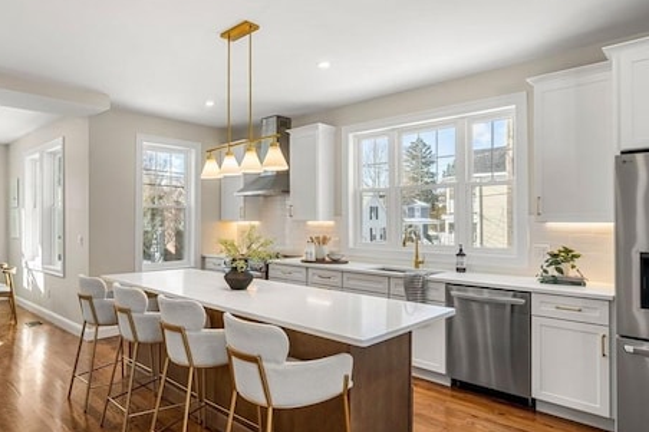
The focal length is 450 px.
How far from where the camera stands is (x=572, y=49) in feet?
12.4

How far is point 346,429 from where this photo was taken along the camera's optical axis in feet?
6.95

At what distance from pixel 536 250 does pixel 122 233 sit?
4.42m

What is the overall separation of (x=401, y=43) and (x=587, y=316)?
7.70 ft

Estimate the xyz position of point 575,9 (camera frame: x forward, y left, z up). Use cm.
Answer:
(308, -159, 133)

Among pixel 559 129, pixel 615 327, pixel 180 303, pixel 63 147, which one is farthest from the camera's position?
pixel 63 147

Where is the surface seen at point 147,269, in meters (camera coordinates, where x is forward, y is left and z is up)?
(5.59, 2.28, -0.68)

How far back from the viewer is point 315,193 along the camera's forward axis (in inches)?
205

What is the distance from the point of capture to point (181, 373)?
11.0 feet

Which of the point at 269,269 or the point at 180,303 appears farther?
the point at 269,269

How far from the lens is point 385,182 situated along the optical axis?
5.07 metres

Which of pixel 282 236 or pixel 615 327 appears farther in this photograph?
pixel 282 236

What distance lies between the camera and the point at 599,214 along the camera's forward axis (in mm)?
3484

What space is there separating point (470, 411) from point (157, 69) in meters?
3.79

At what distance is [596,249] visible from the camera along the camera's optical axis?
369 centimetres

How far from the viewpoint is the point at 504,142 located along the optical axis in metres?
4.26

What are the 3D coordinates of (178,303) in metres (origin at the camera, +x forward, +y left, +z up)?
(2.38, 0.79, -0.47)

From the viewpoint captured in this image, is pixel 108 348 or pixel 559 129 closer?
pixel 559 129

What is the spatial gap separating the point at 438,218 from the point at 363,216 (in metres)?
0.89

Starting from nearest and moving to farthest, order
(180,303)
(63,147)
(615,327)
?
(180,303)
(615,327)
(63,147)

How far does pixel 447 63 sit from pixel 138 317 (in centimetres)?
321

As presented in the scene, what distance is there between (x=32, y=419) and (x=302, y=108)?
4035mm

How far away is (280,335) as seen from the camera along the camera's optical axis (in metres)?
1.93
